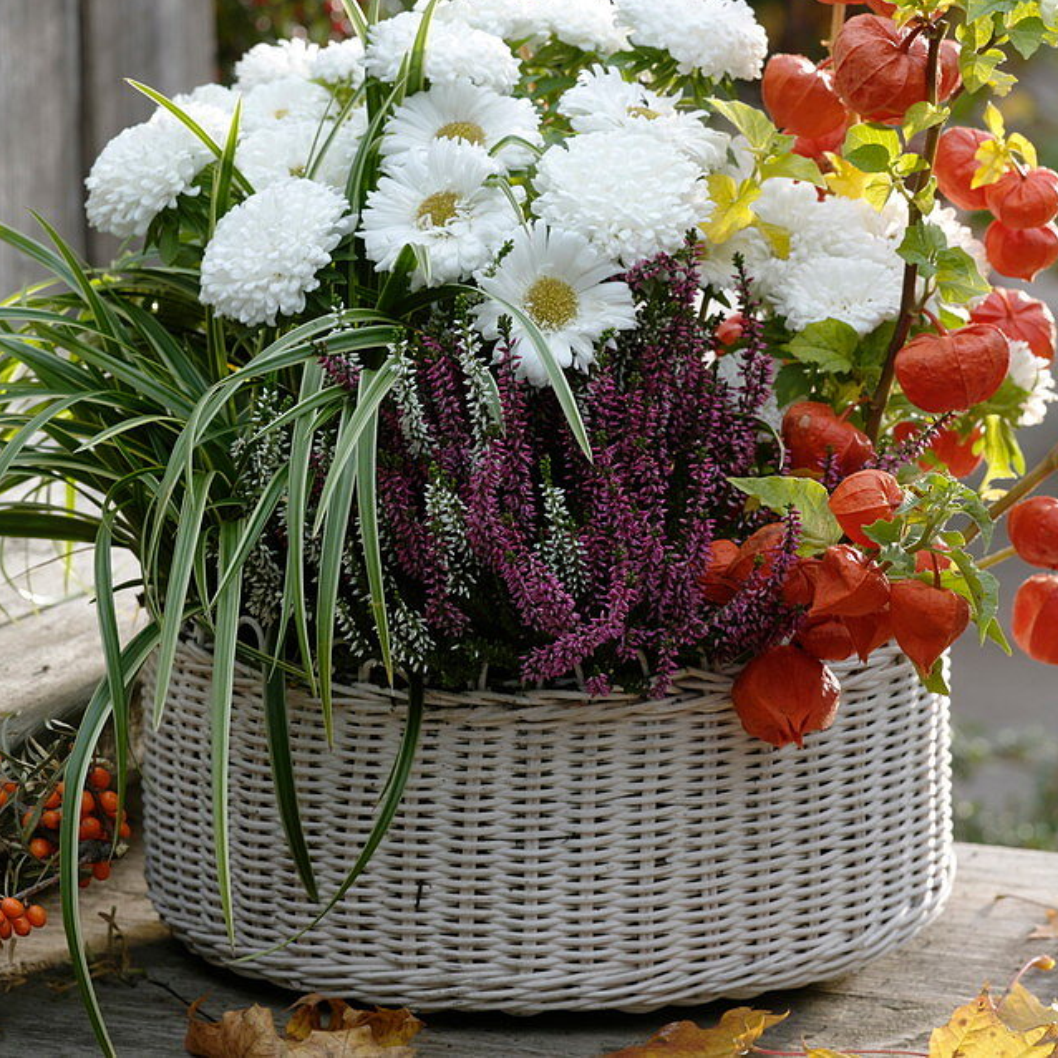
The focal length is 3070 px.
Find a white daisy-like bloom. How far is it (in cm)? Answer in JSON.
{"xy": [639, 108], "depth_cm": 136.1}
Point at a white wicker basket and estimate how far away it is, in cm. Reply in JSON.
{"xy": [561, 843], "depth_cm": 132.6}
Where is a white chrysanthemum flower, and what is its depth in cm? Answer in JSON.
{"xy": [621, 193], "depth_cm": 130.0}
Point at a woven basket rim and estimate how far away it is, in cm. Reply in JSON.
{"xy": [548, 698], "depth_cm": 130.8}
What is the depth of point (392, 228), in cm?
132.3
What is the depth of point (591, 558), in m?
1.295
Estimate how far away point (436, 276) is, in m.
1.307
